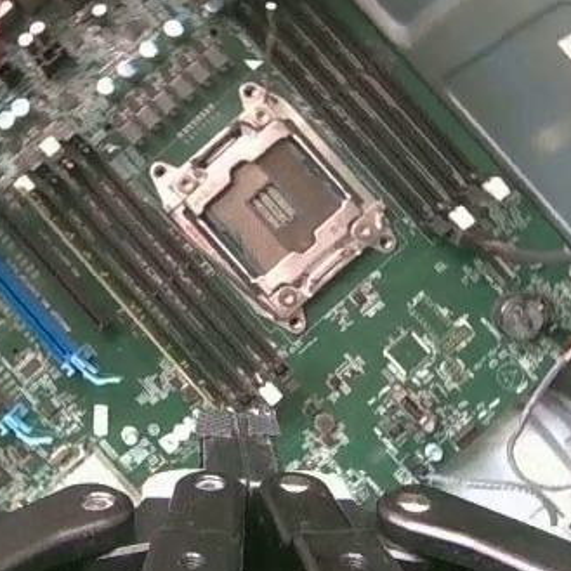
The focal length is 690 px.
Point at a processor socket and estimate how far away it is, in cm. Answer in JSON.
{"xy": [268, 202], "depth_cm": 31.8}
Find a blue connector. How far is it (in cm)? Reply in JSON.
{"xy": [75, 358], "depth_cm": 30.7}
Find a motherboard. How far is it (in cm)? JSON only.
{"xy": [190, 198], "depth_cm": 31.6}
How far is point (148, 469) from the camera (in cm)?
32.0
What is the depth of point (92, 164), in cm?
31.8
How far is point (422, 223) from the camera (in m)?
0.31
